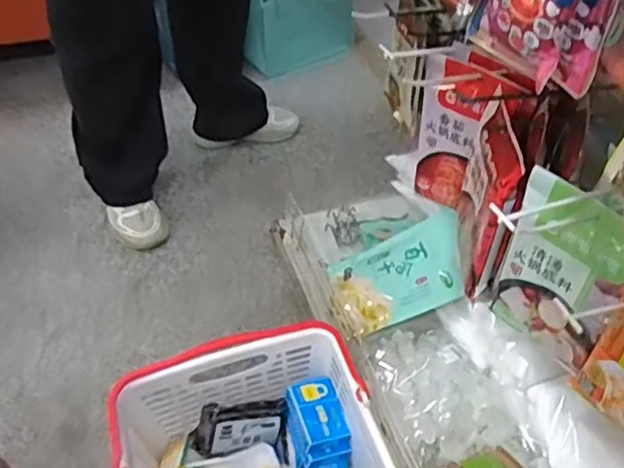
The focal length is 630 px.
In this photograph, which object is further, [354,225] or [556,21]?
[354,225]

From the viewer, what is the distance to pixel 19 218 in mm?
1353

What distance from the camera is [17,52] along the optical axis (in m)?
1.626

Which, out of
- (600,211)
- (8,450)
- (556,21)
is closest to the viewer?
(556,21)

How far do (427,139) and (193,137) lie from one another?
873 mm

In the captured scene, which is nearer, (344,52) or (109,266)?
(109,266)

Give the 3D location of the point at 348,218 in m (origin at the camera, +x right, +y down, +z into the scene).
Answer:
(0.063, -0.024, 1.067)

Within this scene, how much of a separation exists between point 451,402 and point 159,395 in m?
0.386

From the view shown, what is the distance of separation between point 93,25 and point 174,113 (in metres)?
0.472

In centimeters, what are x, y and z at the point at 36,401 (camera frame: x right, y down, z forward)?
(-44.1, 27.4, 108.8)

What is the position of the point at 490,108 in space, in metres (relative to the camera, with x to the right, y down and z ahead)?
(0.213, -0.148, 0.739)

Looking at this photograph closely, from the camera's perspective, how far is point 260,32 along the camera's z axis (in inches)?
63.40

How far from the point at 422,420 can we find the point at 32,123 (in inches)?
46.88

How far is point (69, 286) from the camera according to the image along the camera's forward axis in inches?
49.62

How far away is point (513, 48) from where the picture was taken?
54.5cm

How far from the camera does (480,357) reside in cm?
89.8

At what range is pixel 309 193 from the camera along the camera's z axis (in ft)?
4.804

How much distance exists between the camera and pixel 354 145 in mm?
1515

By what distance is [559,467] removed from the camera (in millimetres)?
716

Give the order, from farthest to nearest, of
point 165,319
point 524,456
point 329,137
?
1. point 329,137
2. point 165,319
3. point 524,456

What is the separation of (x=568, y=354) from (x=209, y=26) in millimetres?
911

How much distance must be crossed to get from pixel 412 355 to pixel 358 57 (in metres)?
0.985

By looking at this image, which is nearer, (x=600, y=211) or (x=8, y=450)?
(x=600, y=211)
